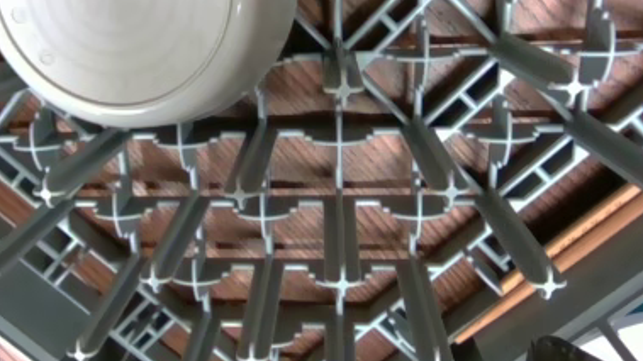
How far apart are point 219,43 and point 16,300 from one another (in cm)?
19.6

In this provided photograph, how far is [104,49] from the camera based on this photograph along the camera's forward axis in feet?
0.582

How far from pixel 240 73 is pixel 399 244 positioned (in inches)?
5.70

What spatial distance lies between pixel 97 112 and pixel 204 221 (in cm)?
12.1

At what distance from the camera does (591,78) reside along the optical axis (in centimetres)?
24.5

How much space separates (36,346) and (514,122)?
0.860 feet

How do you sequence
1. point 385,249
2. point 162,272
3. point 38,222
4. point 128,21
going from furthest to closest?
point 385,249 → point 38,222 → point 162,272 → point 128,21

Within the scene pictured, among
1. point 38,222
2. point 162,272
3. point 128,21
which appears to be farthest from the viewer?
point 38,222

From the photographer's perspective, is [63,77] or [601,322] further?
[601,322]

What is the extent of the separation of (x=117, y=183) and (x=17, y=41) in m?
0.106

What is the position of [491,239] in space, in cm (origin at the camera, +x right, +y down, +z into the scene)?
(8.5, 3.0, 29.2)

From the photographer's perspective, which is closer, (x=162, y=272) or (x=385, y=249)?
(x=162, y=272)

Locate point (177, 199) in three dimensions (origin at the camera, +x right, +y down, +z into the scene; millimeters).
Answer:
(-77, 10, 288)

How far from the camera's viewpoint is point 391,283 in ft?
1.010

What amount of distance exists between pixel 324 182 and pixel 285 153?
2.5cm

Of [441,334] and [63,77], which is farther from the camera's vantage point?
[441,334]

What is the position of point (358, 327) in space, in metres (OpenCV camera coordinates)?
(0.019, 0.081, 0.308)

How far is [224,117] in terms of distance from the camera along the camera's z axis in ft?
0.893

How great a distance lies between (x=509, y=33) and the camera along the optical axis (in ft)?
0.816

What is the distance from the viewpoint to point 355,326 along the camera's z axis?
1.013 feet

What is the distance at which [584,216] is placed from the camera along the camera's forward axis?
0.915ft

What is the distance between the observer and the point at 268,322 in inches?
10.21

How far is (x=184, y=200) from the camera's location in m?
0.277
